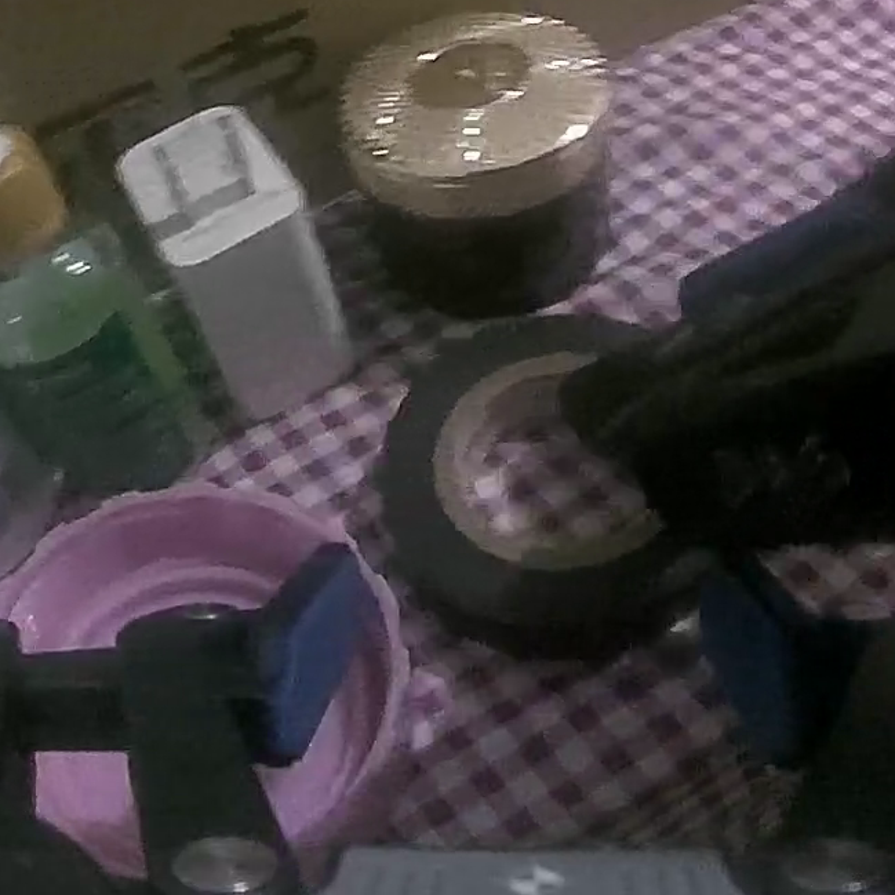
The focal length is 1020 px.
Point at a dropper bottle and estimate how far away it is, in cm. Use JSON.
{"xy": [68, 323], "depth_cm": 16.0}
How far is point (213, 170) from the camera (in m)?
0.18
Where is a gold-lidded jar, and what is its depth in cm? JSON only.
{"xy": [475, 157], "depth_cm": 18.8}
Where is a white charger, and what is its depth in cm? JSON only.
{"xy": [240, 261], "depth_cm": 17.7}
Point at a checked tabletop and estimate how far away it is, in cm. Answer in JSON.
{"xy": [868, 47], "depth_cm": 26.9}
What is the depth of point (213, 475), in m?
0.19
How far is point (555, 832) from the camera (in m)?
0.14
